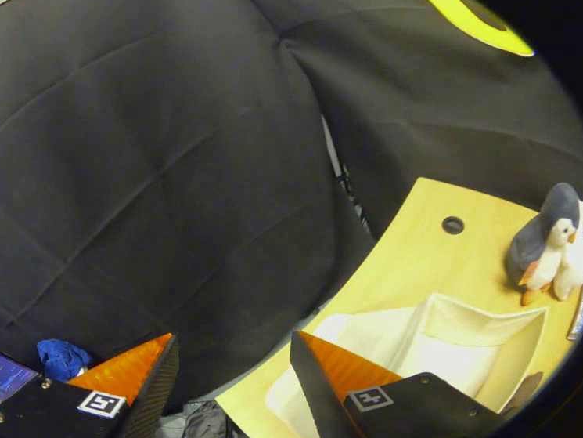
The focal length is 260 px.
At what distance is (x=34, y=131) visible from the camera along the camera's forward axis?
12.49 inches

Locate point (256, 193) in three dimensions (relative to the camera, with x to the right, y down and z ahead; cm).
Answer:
(-10.7, -8.9, 78.6)

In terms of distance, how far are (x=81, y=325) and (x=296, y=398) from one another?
2.095 feet

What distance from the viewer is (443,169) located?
0.658 m

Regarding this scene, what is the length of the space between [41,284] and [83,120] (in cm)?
49.8

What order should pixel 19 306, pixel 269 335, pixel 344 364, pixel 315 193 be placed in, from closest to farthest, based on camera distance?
pixel 344 364
pixel 19 306
pixel 315 193
pixel 269 335

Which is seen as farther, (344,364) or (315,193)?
(315,193)

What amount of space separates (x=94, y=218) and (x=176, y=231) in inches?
9.19

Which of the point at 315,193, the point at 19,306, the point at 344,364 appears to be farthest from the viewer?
the point at 315,193

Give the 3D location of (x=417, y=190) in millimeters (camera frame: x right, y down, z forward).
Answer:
(381, -102, 703)

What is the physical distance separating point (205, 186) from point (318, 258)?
0.603m

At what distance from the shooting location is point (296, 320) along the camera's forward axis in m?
1.134

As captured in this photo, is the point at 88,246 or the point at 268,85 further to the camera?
the point at 268,85

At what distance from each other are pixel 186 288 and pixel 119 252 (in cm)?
26.6

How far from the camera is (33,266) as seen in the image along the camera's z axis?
1.251 feet

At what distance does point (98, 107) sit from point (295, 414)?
0.846 metres

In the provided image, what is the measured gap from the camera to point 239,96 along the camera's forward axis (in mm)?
642

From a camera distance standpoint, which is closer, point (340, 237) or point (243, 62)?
point (243, 62)

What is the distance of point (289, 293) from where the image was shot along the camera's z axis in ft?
3.410

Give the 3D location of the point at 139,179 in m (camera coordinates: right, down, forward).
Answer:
(-0.362, -0.119, 0.540)

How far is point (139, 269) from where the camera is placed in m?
0.599

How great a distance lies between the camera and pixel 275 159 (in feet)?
2.573

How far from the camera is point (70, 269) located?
0.458 meters
